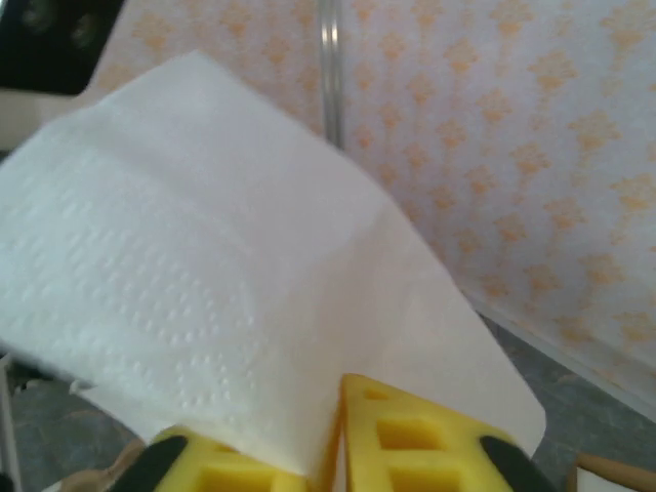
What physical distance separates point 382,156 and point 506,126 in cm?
28.1

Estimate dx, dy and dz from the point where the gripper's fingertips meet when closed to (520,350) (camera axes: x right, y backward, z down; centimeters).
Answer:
(31.0, -56.3, 14.2)

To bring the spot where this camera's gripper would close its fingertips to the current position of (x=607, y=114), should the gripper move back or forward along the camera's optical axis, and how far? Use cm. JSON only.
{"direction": "forward", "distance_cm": 39.4}

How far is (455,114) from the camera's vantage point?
655 mm

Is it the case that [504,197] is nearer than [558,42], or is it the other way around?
[558,42]

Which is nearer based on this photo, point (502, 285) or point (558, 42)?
point (558, 42)

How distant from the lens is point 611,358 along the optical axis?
607 mm

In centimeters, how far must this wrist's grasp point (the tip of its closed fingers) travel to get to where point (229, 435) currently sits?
3.5

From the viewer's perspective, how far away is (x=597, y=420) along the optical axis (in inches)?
21.80

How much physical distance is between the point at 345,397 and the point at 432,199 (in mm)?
726

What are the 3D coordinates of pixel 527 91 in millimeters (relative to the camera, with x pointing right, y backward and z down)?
(270, -551, -209)

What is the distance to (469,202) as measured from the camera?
703mm

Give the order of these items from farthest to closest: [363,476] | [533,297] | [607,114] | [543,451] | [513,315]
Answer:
[513,315] → [533,297] → [543,451] → [607,114] → [363,476]

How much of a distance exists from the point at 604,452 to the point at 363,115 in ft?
2.241

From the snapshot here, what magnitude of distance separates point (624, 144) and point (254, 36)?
0.591 metres

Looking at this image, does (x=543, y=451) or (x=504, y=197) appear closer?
(x=543, y=451)

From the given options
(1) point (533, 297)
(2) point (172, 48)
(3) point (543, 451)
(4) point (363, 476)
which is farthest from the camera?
(1) point (533, 297)

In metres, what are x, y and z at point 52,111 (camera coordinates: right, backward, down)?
(-0.399, -0.566, -0.188)

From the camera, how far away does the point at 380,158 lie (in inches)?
32.98

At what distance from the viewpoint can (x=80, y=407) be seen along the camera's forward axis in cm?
60.8

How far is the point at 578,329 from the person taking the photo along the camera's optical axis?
2.075ft

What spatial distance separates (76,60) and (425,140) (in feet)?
2.197

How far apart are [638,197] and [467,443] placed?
57.3cm

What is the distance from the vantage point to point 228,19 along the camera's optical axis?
0.662 meters

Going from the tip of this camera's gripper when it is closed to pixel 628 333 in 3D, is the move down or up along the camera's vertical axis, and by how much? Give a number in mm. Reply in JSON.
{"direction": "down", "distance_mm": 96}

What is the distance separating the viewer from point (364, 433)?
0.214ft

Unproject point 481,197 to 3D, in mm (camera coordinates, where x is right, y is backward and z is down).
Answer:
(254, -682, -77)
